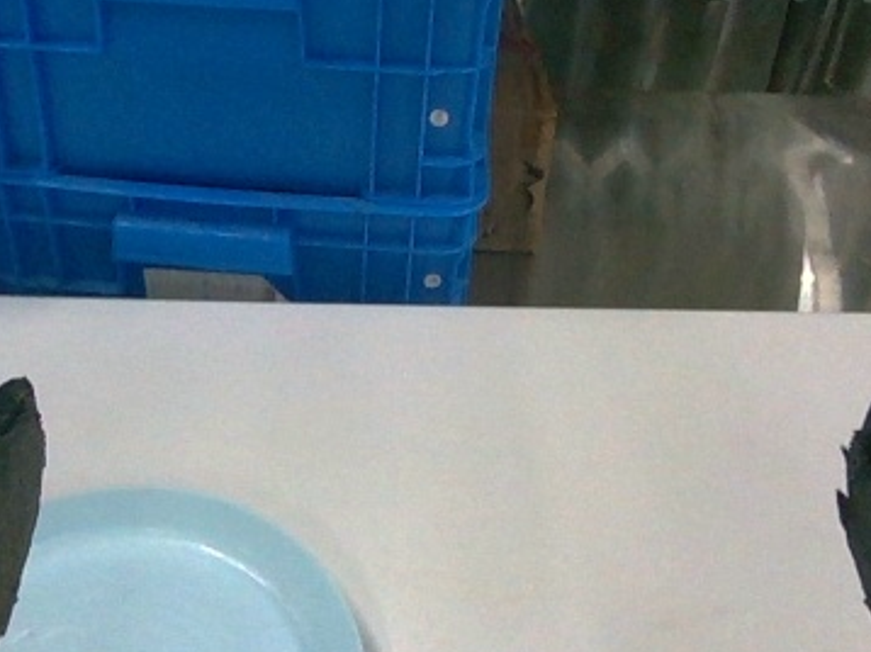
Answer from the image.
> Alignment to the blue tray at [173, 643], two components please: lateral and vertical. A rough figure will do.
8cm to the left / 25cm down
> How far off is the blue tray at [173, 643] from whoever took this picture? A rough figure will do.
36cm
